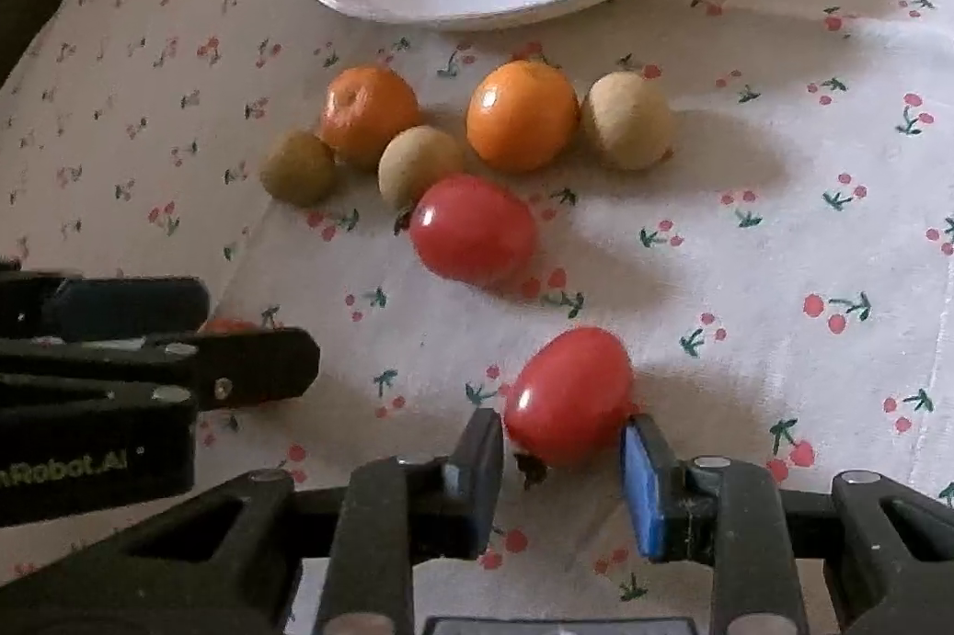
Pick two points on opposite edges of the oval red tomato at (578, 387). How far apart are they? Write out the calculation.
Physical size ≈ 3.2 cm
Endpoints: (537, 456), (611, 334)
Size in the image = sqrt((611 - 537)^2 + (456 - 334)^2) = 143 px
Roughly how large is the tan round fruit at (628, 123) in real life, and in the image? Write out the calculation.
Physical size ≈ 3.0 cm
Endpoints: (606, 75), (649, 166)
Size in the image = sqrt((649 - 606)^2 + (166 - 75)^2) = 101 px
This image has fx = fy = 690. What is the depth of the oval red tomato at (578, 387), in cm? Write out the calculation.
Depth = focal length * physical size / size in the image = 690 * 3.2 / 143 = 15.4 cm
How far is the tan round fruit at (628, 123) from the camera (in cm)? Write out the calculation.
Depth = focal length * physical size / size in the image = 690 * 3.0 / 101 = 20.5 cm
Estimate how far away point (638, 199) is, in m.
0.207
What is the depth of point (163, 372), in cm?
12.5
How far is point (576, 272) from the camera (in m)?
0.200
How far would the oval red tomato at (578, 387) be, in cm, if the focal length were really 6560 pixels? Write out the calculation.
Depth = focal length * physical size / size in the image = 6560 * 3.2 / 143 = 146.8 cm
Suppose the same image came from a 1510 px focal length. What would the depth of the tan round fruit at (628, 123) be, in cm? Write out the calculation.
Depth = focal length * physical size / size in the image = 1510 * 3.0 / 101 = 44.9 cm
